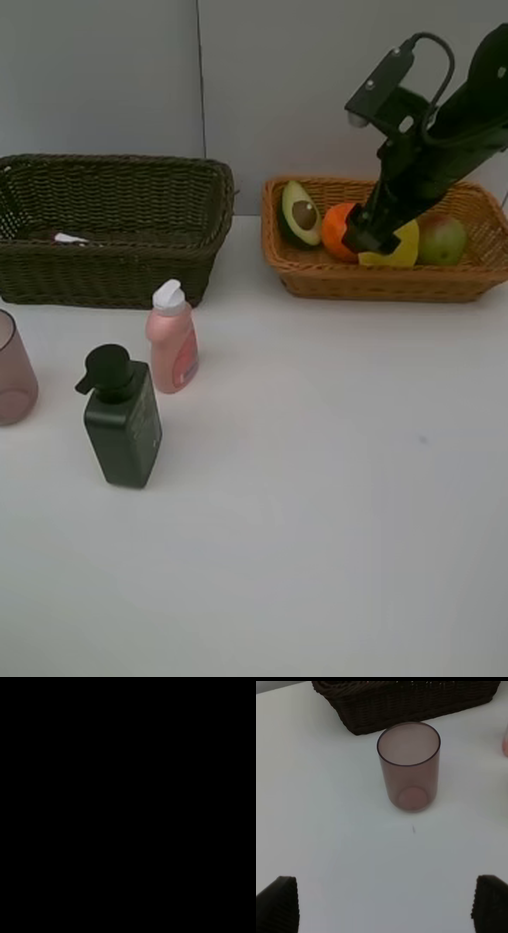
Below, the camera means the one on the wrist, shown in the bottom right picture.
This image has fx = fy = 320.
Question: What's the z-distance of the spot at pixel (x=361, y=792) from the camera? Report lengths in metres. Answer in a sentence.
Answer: It's roughly 0.432 m from the lens.

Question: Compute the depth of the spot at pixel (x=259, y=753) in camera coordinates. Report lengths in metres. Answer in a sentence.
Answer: It's 0.495 m away.

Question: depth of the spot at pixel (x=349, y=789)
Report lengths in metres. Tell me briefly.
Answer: Somewhere near 0.437 m.

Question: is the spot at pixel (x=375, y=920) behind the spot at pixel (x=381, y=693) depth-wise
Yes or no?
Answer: No.

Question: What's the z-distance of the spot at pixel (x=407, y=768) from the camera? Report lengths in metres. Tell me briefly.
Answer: Around 0.327 m.

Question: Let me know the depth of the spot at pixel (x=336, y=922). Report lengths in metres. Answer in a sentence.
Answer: I'd say 0.334 m.

